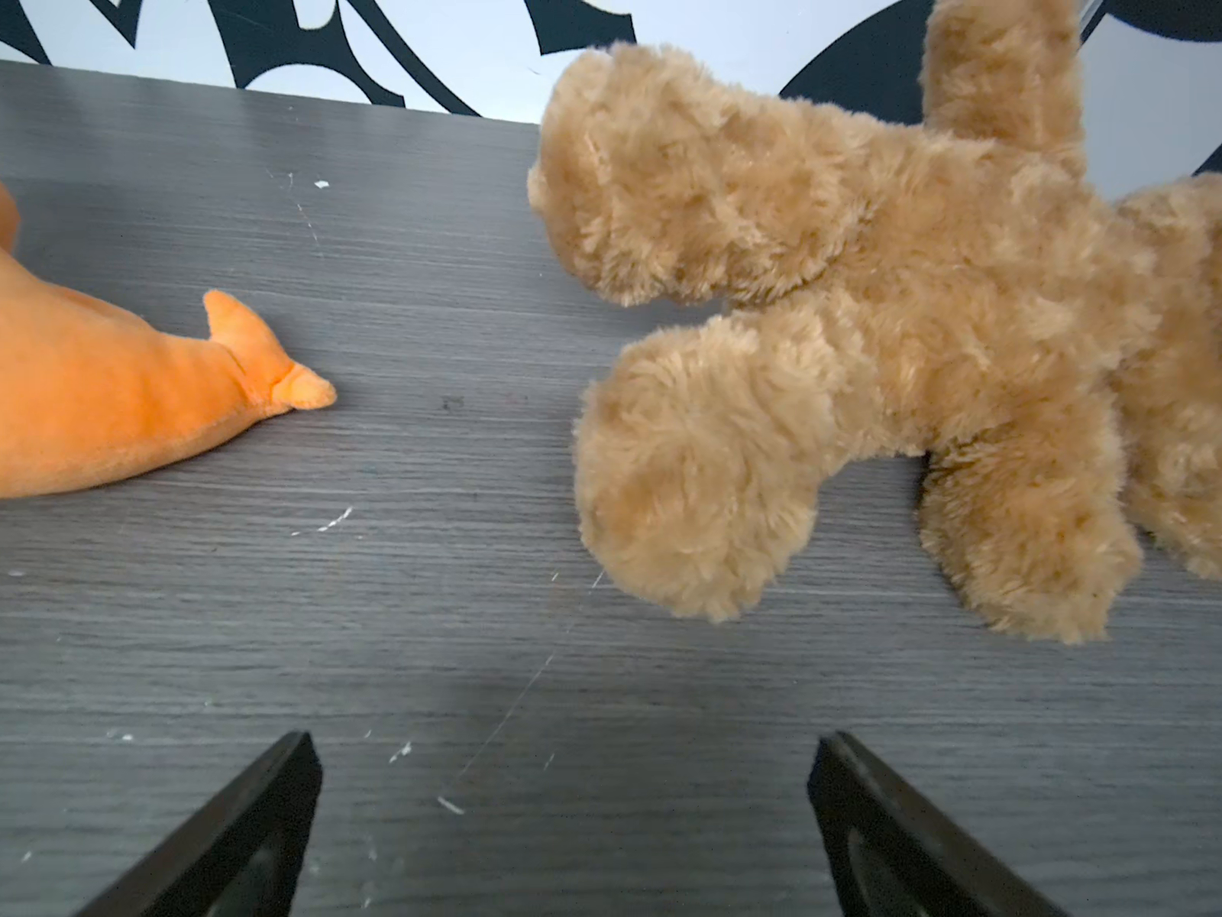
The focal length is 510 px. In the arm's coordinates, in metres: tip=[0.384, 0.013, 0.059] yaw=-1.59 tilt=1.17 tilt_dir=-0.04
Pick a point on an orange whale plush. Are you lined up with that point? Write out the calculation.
Orange whale plush: pixel (27, 381)
Going straight down, the gripper lands at: (565, 802)
Offset right in the picture: about -0.147 m
Offset up in the picture: about 0.077 m
Picture right, in the arm's axes = (cos(yaw), sin(yaw)) = (cos(-1.59), sin(-1.59)) = (-0.019, -1.000)
Picture up, in the arm's axes = (-sin(yaw), cos(yaw)) = (1.000, -0.019)
Move = offset right * picture right + offset up * picture up = -0.147 * (-0.019, -1.000) + 0.077 * (1.000, -0.019) = (0.080, 0.146) m
Goal = tip + move = (0.384, 0.013) + (0.080, 0.146) = (0.464, 0.159) m
Distance to move = sqrt(0.080^2 + 0.146^2) = 0.166 m
Lined up (within 0.02 m)? 0.166 >= 0.02, so no
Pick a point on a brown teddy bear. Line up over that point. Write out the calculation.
Brown teddy bear: pixel (902, 334)
Going straight down, the gripper lands at: (565, 802)
Offset right in the picture: about 0.094 m
Offset up in the picture: about 0.103 m
Picture right, in the arm's axes = (cos(yaw), sin(yaw)) = (cos(-1.59), sin(-1.59)) = (-0.019, -1.000)
Picture up, in the arm's axes = (-sin(yaw), cos(yaw)) = (1.000, -0.019)
Move = offset right * picture right + offset up * picture up = 0.094 * (-0.019, -1.000) + 0.103 * (1.000, -0.019) = (0.101, -0.096) m
Goal = tip + move = (0.384, 0.013) + (0.101, -0.096) = (0.485, -0.083) m
Distance to move = sqrt(0.101^2 + (-0.096)^2) = 0.139 m
Lined up to begin with (within 0.02 m)? 0.139 >= 0.02, so no
